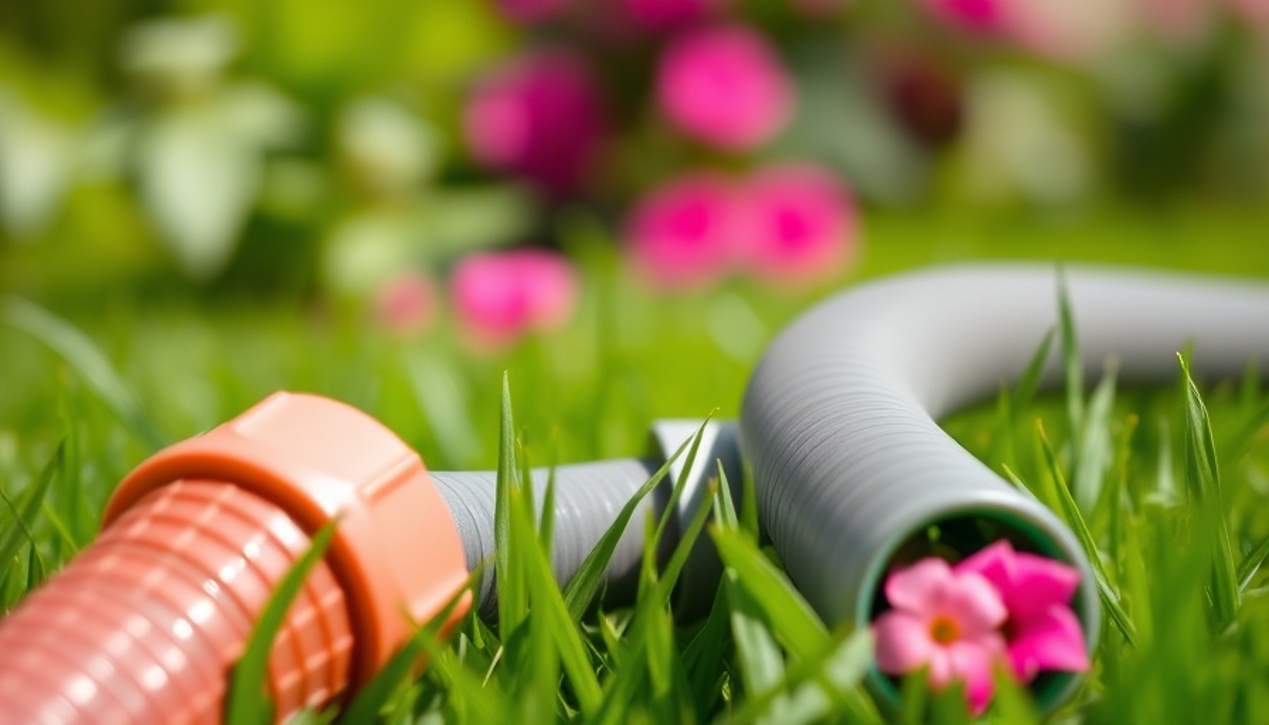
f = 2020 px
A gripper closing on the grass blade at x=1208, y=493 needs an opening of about 0.005 m.
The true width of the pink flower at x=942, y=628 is 0.021 m.
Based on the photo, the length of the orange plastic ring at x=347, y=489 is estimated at 0.044 m.
